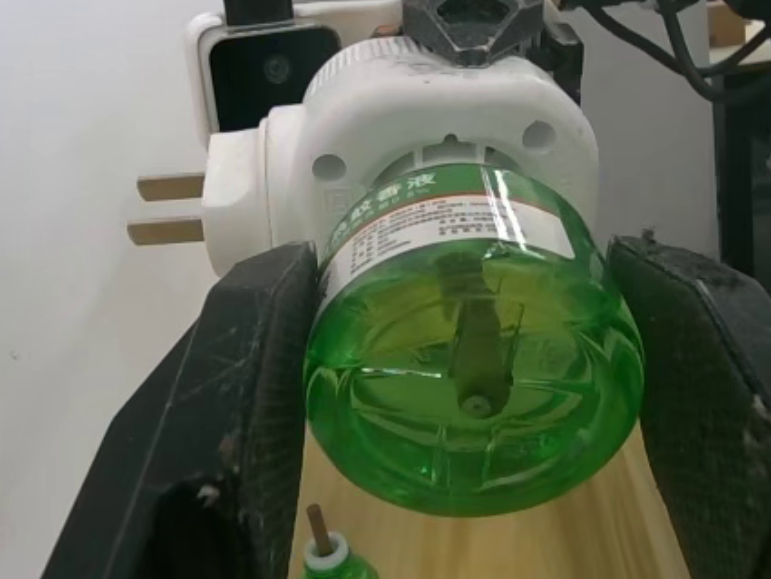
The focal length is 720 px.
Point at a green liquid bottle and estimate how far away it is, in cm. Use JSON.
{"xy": [474, 363], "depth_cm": 8.4}
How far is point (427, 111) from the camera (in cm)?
11.6
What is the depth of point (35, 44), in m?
0.371
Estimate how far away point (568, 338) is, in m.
0.082
